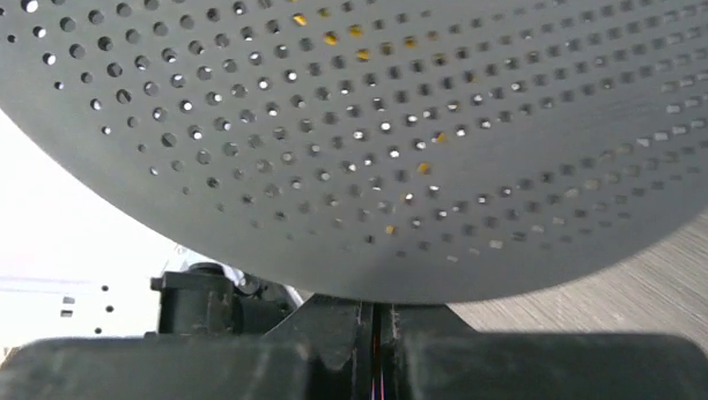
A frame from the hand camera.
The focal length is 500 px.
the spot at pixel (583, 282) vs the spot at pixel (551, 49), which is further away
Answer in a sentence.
The spot at pixel (583, 282) is the farther one.
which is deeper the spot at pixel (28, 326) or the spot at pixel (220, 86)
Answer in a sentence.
The spot at pixel (28, 326) is more distant.
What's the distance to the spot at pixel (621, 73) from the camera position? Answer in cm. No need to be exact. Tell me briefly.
About 9cm.
